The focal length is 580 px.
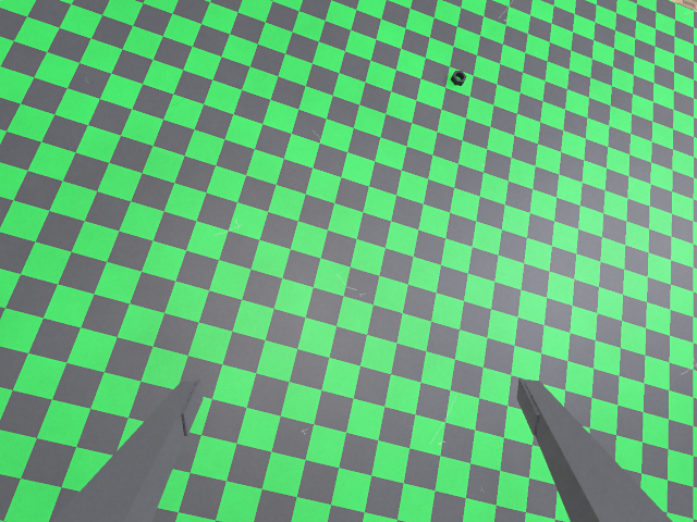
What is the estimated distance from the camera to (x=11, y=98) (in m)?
0.34

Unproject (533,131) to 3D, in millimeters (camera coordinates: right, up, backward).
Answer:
(139, 98, -434)

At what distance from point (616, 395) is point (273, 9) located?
356 mm

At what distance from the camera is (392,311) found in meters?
0.36

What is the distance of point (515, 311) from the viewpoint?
0.38 metres

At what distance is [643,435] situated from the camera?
0.38m

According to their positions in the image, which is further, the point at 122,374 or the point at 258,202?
the point at 258,202

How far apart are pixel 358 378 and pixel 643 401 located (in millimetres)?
199

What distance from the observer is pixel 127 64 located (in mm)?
367

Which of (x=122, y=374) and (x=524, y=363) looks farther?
(x=524, y=363)

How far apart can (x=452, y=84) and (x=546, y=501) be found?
0.959ft

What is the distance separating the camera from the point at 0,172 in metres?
0.33

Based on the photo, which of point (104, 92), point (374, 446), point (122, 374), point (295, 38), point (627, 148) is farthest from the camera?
point (627, 148)

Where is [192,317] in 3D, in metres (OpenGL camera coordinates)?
(-0.090, -0.032, -0.330)

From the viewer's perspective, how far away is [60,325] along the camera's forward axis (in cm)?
31.1

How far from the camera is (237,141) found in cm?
37.0

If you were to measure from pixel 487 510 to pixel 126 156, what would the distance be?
302mm

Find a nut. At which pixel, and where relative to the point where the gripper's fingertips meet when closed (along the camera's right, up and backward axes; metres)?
(461, 76), offset (0.081, 0.172, -0.276)
